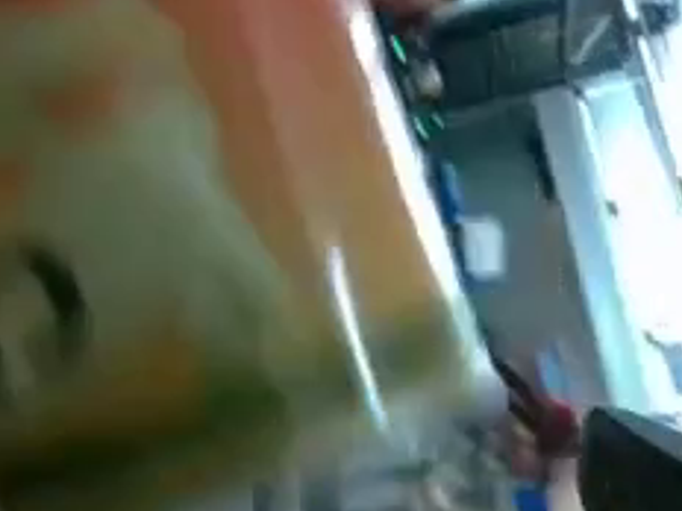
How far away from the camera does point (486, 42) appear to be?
14.972 ft

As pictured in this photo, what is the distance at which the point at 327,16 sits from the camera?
10.4 cm

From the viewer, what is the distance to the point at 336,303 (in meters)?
0.100

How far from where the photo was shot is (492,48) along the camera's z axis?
455.8cm

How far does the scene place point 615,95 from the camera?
4452 millimetres

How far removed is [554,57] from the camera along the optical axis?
14.858ft

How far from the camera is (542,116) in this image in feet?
14.731

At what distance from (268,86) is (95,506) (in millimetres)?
47

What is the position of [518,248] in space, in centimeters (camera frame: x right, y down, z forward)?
(76.3, -2.8, 441.0)

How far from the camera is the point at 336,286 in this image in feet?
0.329

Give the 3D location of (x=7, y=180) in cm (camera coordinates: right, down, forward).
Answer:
(-3.5, -0.8, 9.7)

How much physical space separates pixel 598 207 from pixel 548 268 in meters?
0.338

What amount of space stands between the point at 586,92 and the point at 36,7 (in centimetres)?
455.8
